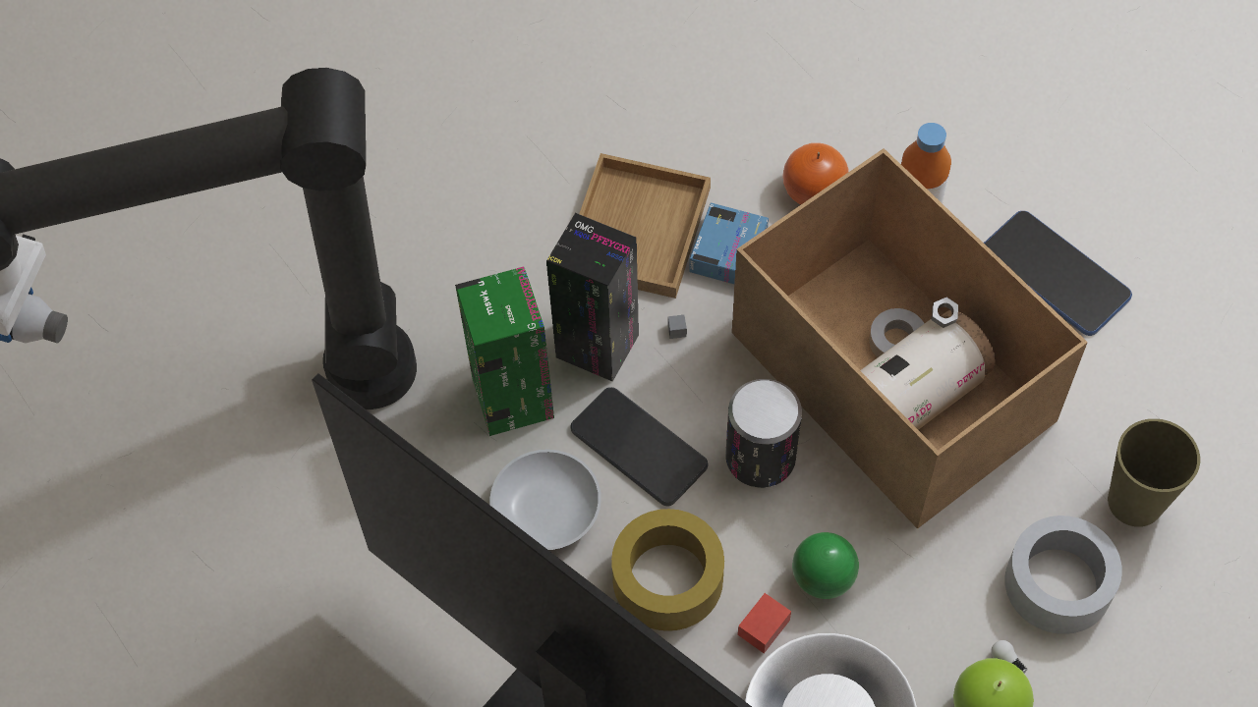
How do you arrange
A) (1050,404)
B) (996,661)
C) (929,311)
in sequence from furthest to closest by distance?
1. (929,311)
2. (1050,404)
3. (996,661)

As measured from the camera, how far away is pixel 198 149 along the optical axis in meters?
1.693

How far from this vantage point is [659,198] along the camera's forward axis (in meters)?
2.196

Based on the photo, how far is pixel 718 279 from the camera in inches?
84.36

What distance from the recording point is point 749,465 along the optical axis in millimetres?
1976

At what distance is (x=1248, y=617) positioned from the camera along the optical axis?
6.364 feet

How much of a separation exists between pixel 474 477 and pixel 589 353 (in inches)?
7.04

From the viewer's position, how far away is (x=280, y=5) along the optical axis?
234.8cm

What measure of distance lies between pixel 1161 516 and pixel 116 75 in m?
1.299

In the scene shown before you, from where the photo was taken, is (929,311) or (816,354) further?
(929,311)

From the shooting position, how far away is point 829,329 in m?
2.108

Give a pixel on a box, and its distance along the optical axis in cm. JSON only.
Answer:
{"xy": [723, 241], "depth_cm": 213.6}

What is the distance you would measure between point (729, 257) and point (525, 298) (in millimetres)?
307

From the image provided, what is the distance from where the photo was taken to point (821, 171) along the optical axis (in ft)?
7.004

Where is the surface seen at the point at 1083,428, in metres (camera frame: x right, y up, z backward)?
(0.482, -0.080, -2.047)

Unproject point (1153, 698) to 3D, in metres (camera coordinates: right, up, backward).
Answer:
(0.516, -0.340, -1.900)

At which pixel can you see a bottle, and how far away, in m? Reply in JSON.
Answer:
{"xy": [38, 322], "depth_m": 1.918}

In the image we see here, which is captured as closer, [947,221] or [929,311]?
[947,221]

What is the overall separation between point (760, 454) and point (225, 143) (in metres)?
0.618
